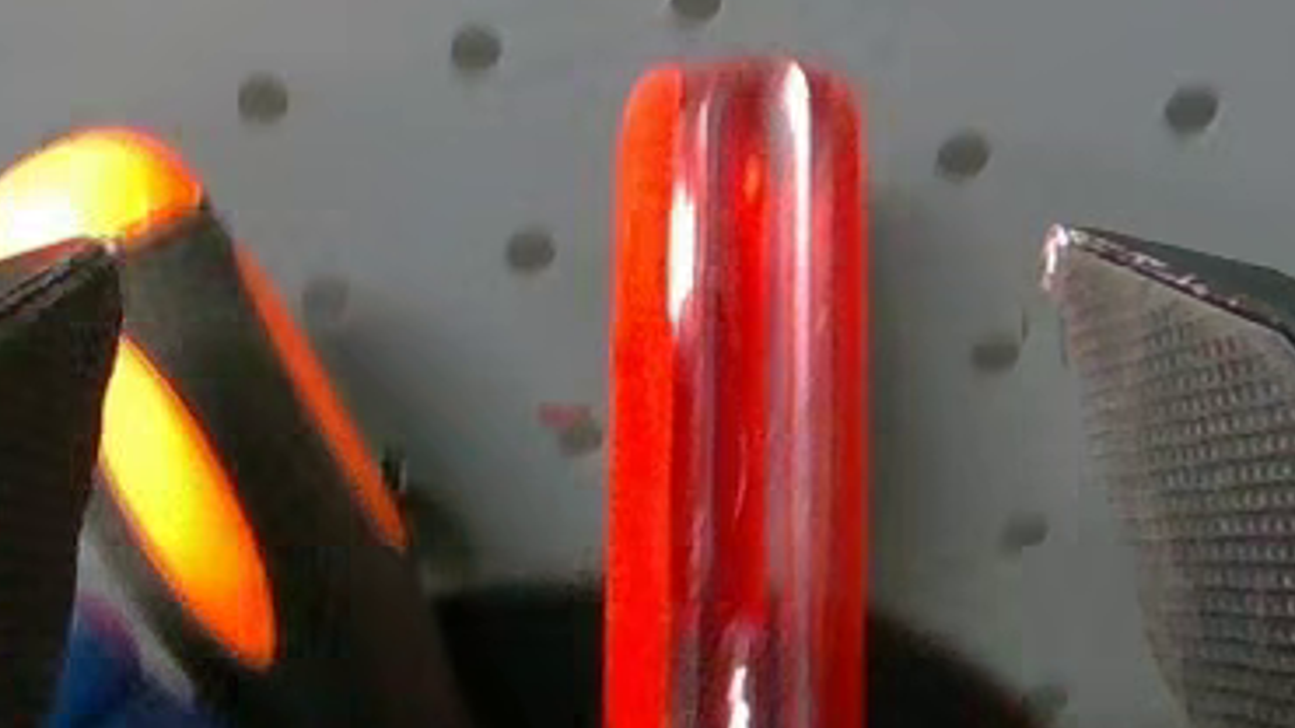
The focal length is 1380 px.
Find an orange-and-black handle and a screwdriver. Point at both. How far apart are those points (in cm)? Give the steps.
Orange-and-black handle: pixel (246, 519), depth: about 12.7 cm
Screwdriver: pixel (736, 327), depth: about 13.0 cm
Difference across the image: about 4.9 cm
Depth difference = 13.0 - 12.7 = 0.3 cm
Distance = sqrt(difference across the image^2 + depth difference^2) = sqrt(4.9^2 + 0.3^2) = 4.9 cm
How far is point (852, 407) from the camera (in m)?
0.13
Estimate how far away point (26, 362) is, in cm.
8.3
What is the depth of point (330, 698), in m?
0.13
